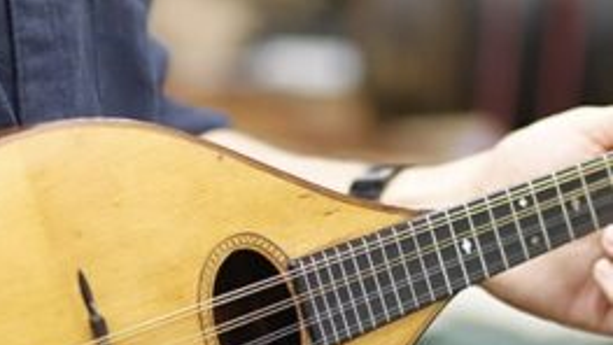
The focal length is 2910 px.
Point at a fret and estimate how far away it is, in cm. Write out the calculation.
Position in the image: (332, 301)
Opposite edges: (325, 250), (339, 343)
Apparent span = sqrt((339 - 325)**2 + (343 - 250)**2) = 94 px
Real span ~ 4.1 cm
Depth = focal length * real span / apparent span = 2910 * 4.1 / 94 = 126.9 cm
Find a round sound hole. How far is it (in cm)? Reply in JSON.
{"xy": [257, 322], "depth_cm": 126.3}
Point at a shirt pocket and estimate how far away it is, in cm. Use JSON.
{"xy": [120, 8], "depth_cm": 132.3}
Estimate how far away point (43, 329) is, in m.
1.175
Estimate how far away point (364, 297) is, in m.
1.269
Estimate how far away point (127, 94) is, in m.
1.331
